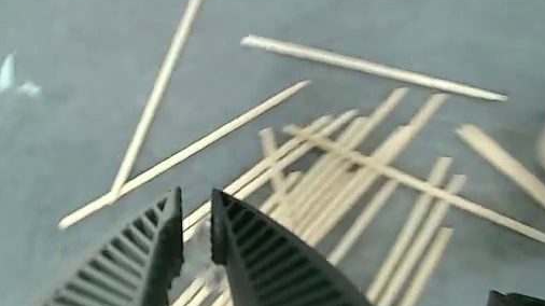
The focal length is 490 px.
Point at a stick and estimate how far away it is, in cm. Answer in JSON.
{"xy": [285, 47], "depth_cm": 31.1}
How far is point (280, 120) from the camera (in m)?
0.308
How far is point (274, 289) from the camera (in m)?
0.092
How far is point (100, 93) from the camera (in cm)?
29.2
